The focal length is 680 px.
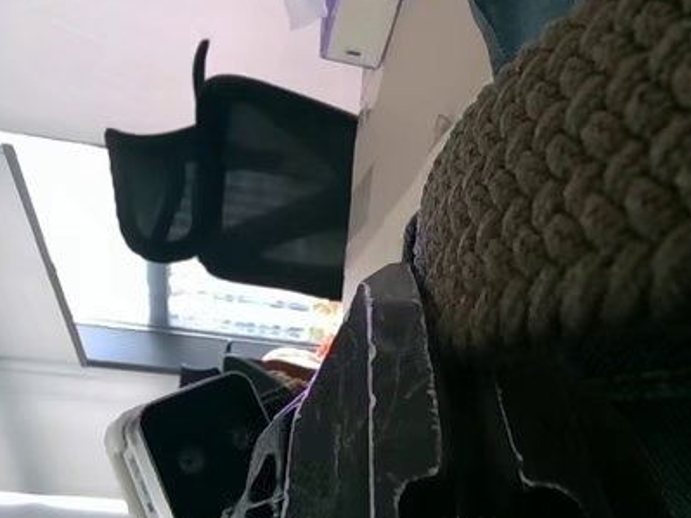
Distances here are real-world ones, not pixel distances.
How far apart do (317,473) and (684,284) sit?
3.6 cm

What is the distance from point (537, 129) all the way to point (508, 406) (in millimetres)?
27

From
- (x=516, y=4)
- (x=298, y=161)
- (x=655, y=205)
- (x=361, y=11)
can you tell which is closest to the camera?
(x=655, y=205)

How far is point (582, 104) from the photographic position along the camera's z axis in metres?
0.06

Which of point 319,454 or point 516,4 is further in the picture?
point 516,4

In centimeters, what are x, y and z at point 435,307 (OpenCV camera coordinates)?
(1.0, 0.5, 7.6)

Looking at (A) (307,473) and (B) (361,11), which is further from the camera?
(B) (361,11)

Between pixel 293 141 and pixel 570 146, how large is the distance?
3.174 ft

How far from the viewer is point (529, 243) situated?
6.2 centimetres

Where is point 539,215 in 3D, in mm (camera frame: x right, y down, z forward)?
(18, -4, 62)

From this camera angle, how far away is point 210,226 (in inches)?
46.47

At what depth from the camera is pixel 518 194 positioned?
0.212ft

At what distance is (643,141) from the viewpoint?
58mm

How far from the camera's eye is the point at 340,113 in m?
0.94

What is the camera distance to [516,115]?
68 millimetres

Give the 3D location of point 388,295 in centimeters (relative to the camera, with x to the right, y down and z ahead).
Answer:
(0.5, 0.4, 7.8)

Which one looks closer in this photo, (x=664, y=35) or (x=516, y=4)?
(x=664, y=35)

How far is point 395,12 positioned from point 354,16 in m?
0.04

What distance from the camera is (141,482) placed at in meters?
0.21

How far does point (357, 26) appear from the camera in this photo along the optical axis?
651 mm

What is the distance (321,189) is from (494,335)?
1.03 metres

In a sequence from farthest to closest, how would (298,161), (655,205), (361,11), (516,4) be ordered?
(298,161) → (361,11) → (516,4) → (655,205)
